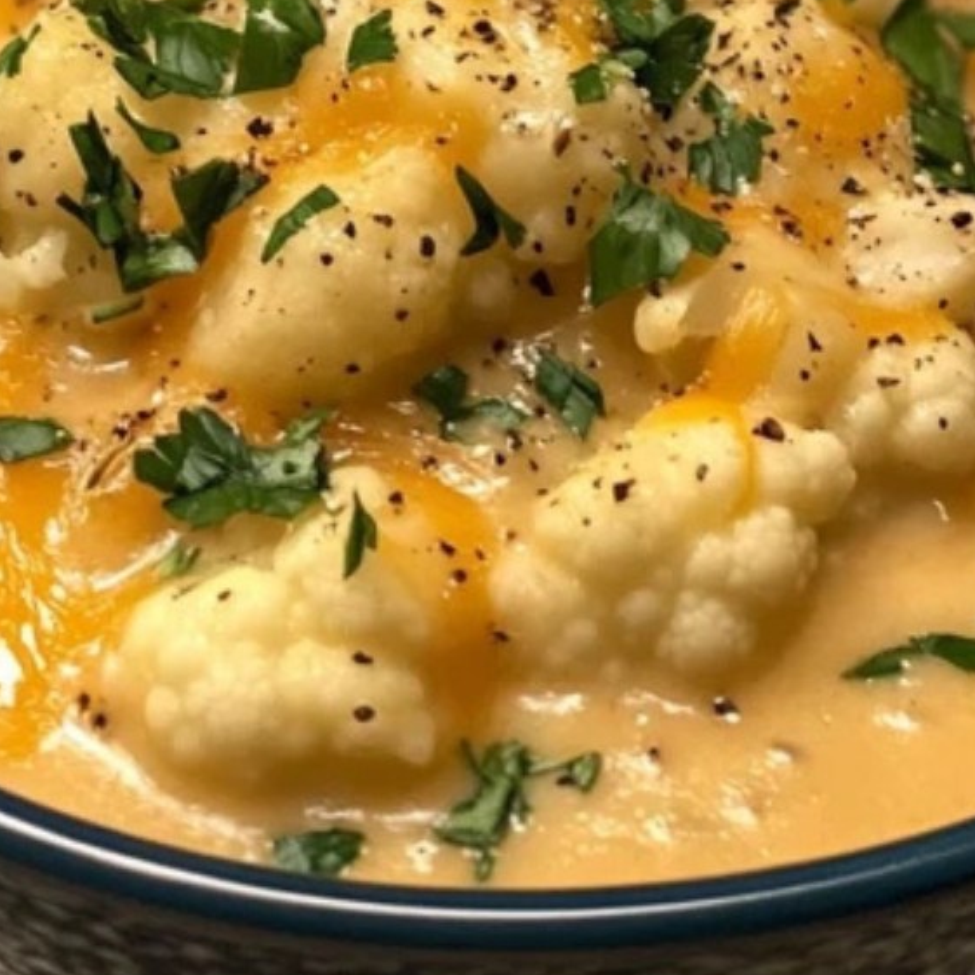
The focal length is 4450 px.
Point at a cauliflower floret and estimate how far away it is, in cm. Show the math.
Location: (671, 548)
Opposite edges: (511, 633), (845, 454)
Size in the image = √((845 − 511)² + (633 − 454)²) = 379 px
True size ≈ 3.0 cm
Depth = focal length × true size / size in the image = 4450 × 3.0 / 379 = 35.2 cm
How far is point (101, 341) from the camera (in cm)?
38.0
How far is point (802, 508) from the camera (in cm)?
36.1
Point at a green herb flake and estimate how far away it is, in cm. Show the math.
Location: (233, 468)
Opposite edges: (134, 470), (327, 468)
Size in the image = √((327 − 134)² + (470 − 468)²) = 193 px
True size ≈ 1.6 cm
Depth = focal length × true size / size in the image = 4450 × 1.6 / 193 = 36.9 cm
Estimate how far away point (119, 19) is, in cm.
38.3
